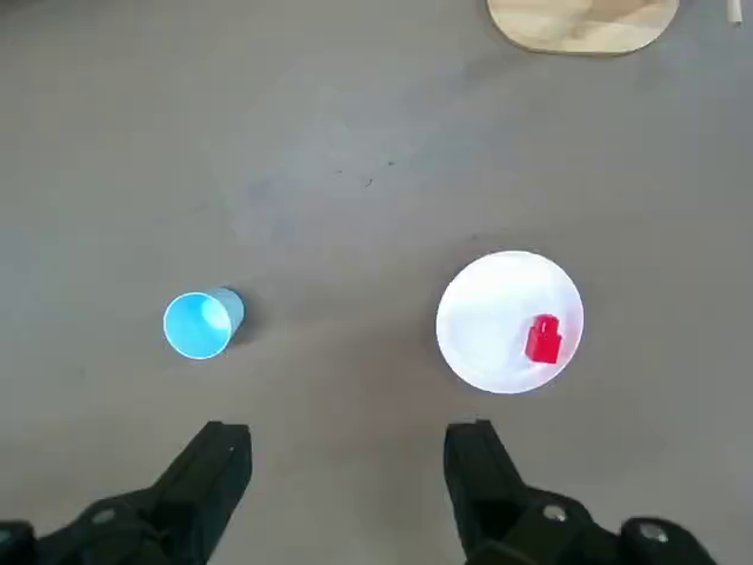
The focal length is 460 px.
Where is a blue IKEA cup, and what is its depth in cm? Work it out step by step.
Position in the image: (202, 320)
Edges: (199, 291), (210, 357)
Span in the image = √((210 − 199)² + (357 − 291)²) = 67 px
Real span ≈ 8.1 cm
Depth = focal length × real span / span in the image = 460 × 8.1 / 67 = 55.6 cm
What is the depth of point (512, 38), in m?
0.52
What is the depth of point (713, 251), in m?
0.57
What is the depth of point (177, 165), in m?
0.55
